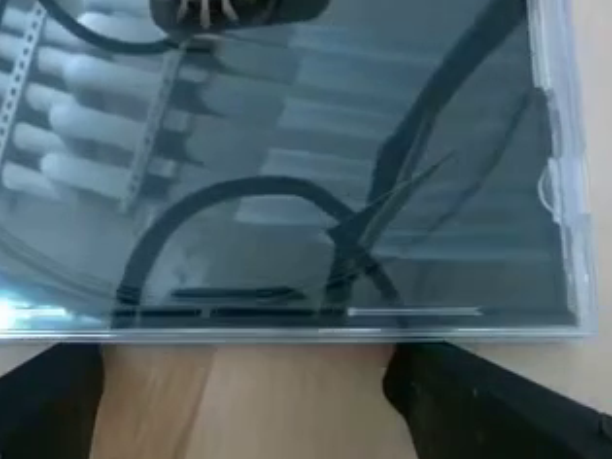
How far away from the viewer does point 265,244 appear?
0.107m

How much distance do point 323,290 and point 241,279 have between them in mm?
14

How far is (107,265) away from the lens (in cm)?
10.3

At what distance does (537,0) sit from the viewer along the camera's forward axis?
122 millimetres

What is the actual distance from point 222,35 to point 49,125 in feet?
0.112

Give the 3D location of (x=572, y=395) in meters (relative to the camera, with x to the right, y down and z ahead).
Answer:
(0.046, 0.029, 0.117)

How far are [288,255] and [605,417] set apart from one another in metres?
0.050

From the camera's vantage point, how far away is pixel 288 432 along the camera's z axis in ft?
0.347

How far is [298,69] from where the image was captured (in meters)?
0.113

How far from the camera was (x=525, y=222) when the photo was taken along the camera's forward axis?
0.376ft

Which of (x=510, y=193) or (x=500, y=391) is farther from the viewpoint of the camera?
(x=510, y=193)

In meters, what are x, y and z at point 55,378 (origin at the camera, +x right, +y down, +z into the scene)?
(-0.034, 0.020, 0.082)

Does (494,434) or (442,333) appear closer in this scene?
(494,434)

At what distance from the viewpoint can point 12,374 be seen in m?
0.080

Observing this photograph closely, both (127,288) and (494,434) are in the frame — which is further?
(127,288)

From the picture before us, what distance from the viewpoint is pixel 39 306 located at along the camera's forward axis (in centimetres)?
10.0

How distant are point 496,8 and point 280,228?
0.182 ft

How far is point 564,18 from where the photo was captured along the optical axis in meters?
0.123

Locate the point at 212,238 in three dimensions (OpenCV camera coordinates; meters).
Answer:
(-0.016, 0.002, 0.106)

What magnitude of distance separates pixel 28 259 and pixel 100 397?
2.7 cm

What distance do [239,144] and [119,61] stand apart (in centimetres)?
2.6
